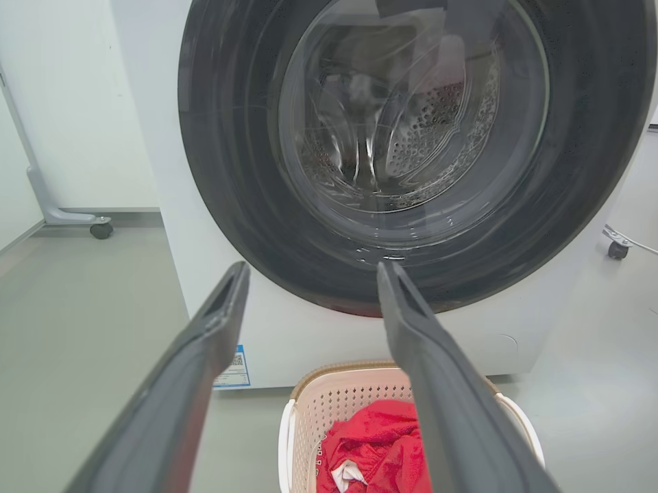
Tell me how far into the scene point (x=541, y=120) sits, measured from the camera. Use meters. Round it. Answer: Its depth is about 0.38 m.
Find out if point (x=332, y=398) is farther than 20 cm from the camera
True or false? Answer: true
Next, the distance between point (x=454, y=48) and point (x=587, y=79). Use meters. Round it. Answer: 0.14 m or so.
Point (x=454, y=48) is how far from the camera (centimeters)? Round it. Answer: 35 cm from the camera.
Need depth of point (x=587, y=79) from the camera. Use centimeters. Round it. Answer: About 35 cm from the camera.
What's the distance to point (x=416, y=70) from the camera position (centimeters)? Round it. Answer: Around 37 cm.
